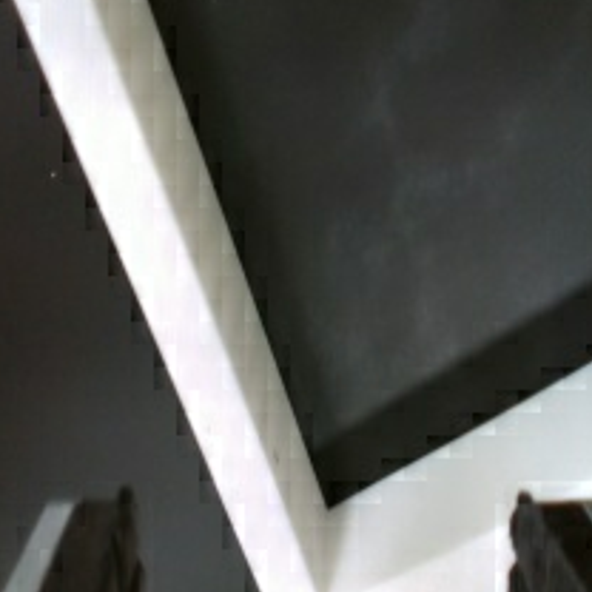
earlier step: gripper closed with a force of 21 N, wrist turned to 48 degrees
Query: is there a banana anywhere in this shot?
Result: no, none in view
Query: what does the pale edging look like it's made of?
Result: it looks like smooth painted wood or plastic, but it's hard to be sure.
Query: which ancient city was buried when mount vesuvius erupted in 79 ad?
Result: pompeii was buried by the eruption, along with nearby towns like herculaneum.
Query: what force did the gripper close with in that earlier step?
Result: it closed with a force of 21 N.
Query: need distance the white angled corner strip located at (214,323) to the spot at (38,391)
Result: Around 10 cm.
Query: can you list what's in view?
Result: white frame corner, dark recessed panel, dark surface outside it, gripper fingertips
Query: Ranking the spot at (408,379) and the white angled corner strip located at (214,323) by distance from the camera, which comes out farther?
Result: The spot at (408,379) is further away.
